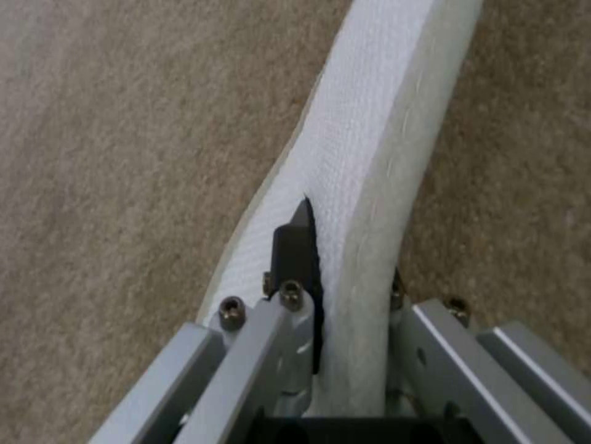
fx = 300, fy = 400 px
camera depth of point column 42, row 398: 16.6 centimeters.
point column 125, row 253 distance to camera: 18.0 centimeters.
point column 92, row 94 minus point column 9, row 325 depth: 5.4 centimeters.
